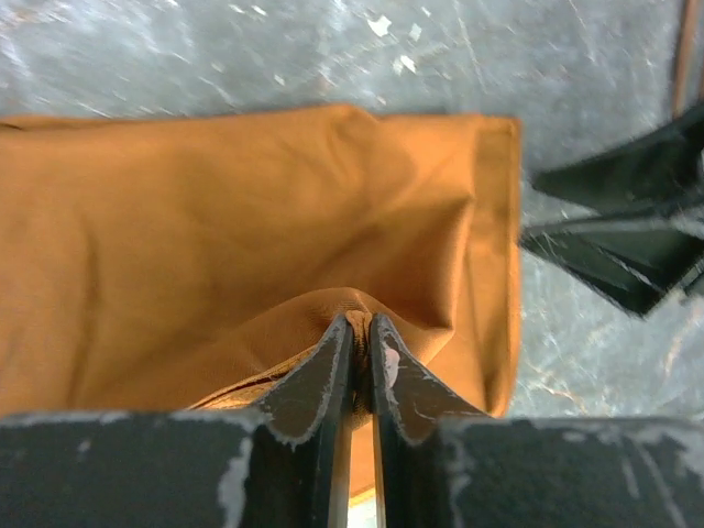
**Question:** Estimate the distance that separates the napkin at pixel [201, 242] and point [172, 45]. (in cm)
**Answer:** 9.3

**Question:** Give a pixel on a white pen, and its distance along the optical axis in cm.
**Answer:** Not in frame.

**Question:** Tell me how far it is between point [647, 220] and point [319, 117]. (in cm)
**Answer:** 17.2

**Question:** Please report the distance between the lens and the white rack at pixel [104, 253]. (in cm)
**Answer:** White rack not found.

